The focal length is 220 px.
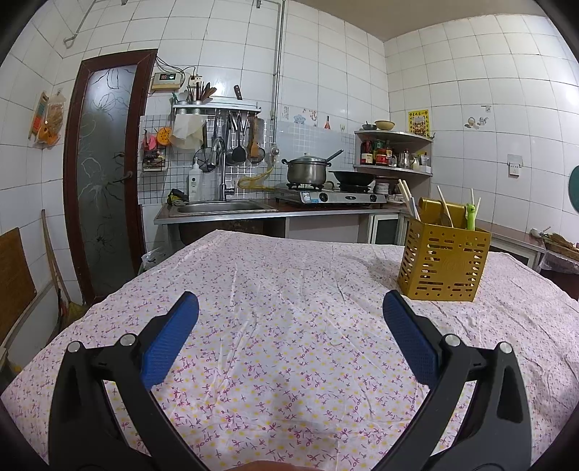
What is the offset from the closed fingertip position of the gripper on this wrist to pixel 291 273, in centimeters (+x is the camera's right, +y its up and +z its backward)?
(0.5, -4.2, -27.8)

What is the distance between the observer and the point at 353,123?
6.067 ft

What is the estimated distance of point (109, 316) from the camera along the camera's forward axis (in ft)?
0.68

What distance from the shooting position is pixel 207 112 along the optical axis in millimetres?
1226

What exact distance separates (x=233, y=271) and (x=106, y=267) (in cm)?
148.7

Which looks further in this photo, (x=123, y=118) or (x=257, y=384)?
(x=123, y=118)

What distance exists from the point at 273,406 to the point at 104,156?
1637 millimetres

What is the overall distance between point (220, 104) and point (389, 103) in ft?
6.05

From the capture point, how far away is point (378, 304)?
309 mm

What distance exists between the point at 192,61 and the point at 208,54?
13.1 centimetres

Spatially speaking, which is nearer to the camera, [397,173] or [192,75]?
[192,75]

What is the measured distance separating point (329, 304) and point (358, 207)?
1.15 metres

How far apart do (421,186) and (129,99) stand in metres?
2.52

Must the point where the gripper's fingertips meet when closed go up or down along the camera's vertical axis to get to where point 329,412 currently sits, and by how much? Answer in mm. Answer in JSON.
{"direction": "down", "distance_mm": 115}

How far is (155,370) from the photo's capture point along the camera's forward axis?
0.06m

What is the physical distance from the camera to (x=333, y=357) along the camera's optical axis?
8.22 inches

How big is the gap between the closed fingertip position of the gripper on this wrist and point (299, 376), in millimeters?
116

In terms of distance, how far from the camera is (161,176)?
1.26 meters

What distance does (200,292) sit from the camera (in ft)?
1.04

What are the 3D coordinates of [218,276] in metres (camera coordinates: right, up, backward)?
(-0.124, -0.079, -0.375)

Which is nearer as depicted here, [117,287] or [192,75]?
[192,75]

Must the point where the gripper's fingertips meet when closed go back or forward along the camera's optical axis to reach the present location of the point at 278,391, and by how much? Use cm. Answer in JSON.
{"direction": "forward", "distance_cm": 3.1}

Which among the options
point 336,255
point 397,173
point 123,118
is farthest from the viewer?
point 397,173

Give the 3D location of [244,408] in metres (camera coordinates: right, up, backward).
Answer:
(-0.037, -0.146, -0.140)

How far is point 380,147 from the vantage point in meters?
1.83

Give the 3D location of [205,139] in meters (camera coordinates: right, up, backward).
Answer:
(-0.545, 0.600, -1.295)

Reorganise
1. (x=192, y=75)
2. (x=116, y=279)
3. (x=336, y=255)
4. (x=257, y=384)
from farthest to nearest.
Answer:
1. (x=116, y=279)
2. (x=192, y=75)
3. (x=336, y=255)
4. (x=257, y=384)
